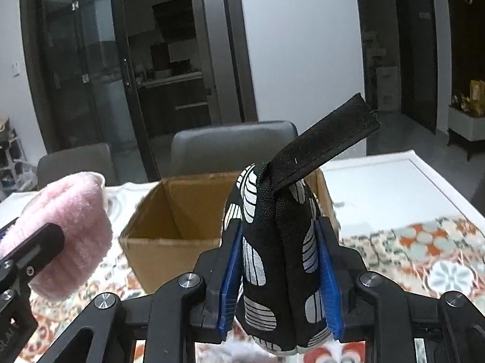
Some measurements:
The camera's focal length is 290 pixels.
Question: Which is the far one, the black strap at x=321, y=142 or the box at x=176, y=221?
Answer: the box

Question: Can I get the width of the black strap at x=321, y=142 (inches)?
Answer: about 0.4 in

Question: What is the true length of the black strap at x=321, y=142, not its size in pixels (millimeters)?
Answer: about 34 mm

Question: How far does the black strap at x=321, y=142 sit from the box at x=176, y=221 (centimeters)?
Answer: about 39.7 cm

